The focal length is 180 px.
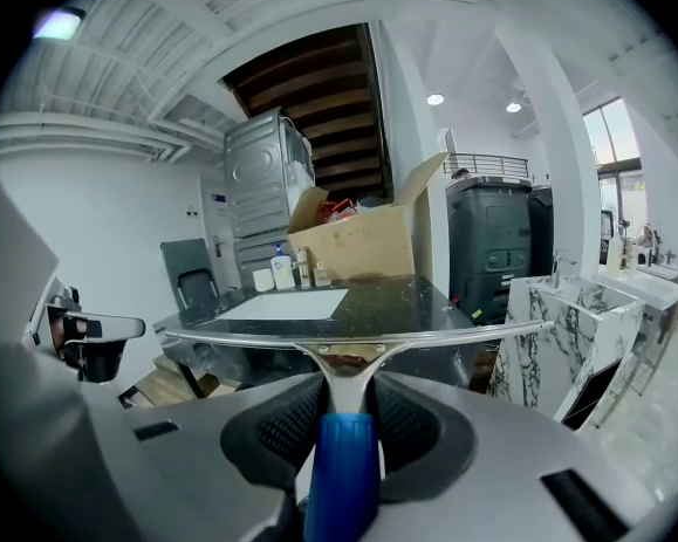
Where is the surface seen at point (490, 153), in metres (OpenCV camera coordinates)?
(4.165, -3.392, 3.533)

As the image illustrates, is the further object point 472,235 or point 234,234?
point 234,234

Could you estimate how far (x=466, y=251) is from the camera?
37.64 inches

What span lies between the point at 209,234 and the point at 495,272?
3.412 metres

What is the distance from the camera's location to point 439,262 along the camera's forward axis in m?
0.896

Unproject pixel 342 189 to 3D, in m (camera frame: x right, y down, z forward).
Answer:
(0.045, -1.214, 2.505)

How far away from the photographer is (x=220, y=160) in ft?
8.098

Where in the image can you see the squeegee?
(342, 462)

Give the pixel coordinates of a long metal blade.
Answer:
(357, 338)

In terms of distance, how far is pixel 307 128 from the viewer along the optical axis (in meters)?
1.763

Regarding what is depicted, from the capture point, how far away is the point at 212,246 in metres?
2.462

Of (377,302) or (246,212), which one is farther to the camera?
(246,212)

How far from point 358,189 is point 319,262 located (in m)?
2.178

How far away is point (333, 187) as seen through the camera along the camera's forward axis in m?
2.509

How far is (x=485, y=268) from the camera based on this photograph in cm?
89.3

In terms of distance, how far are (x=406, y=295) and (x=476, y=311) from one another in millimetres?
866

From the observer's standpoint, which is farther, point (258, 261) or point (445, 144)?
point (445, 144)

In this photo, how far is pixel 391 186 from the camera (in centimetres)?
254.0

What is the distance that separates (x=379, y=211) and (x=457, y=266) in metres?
0.739
